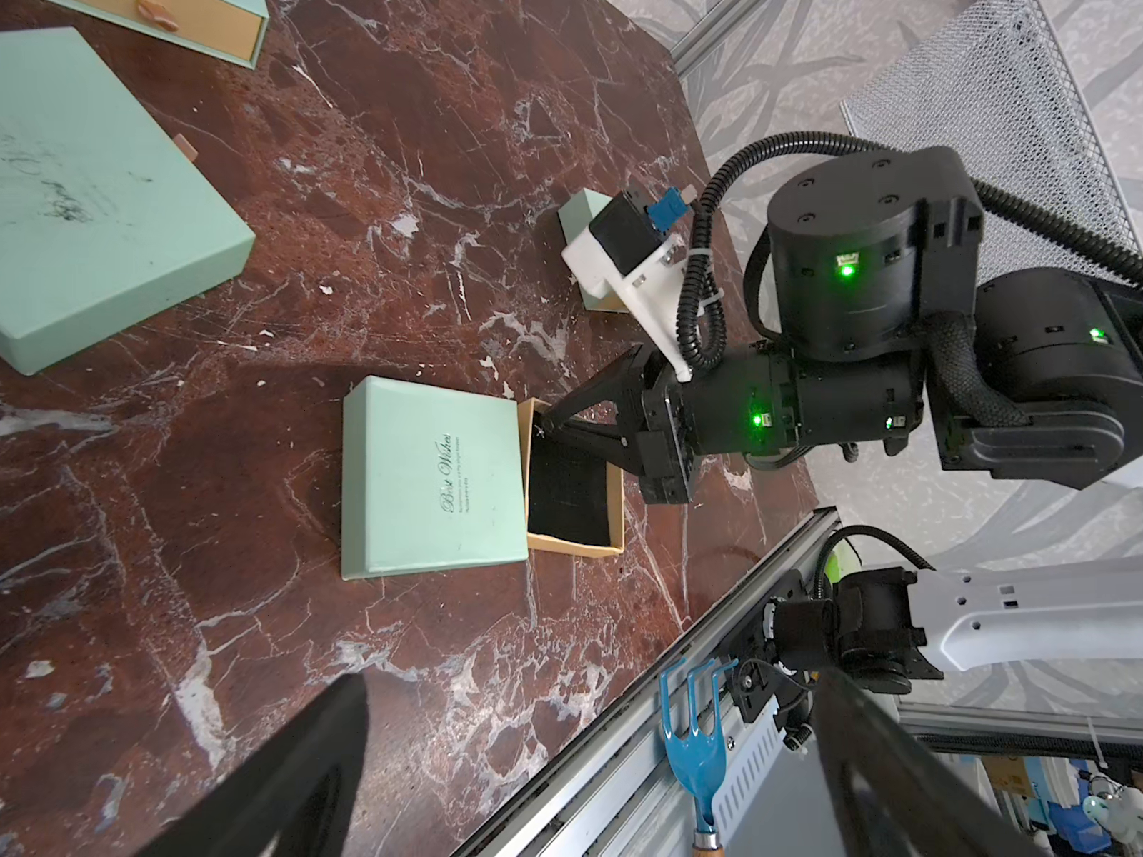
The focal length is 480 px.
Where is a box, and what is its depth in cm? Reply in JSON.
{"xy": [432, 498], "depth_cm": 24.7}
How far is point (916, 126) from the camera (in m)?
0.625
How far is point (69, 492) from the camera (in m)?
0.182
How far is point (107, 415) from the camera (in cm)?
19.5
